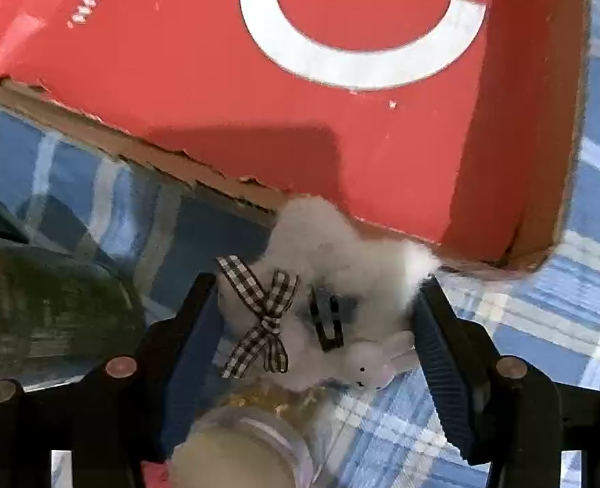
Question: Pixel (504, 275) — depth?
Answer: Approximately 119mm.

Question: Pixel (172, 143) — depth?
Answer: Approximately 195mm.

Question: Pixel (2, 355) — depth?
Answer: Approximately 103mm.

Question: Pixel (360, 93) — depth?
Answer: Approximately 188mm.

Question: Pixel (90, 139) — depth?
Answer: Approximately 164mm.

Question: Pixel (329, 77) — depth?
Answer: Approximately 191mm.

